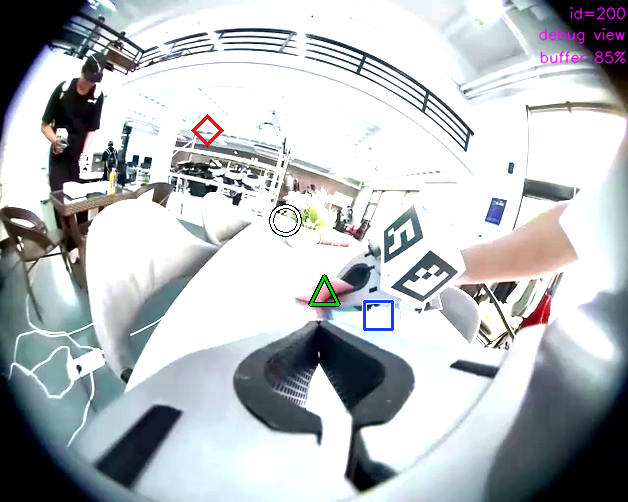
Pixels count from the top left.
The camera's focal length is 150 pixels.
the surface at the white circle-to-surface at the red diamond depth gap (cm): 96.7
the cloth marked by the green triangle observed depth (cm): 21.7
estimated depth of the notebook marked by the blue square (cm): 28.2
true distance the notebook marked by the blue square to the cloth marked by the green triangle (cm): 15.6
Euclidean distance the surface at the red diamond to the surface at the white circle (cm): 275.8
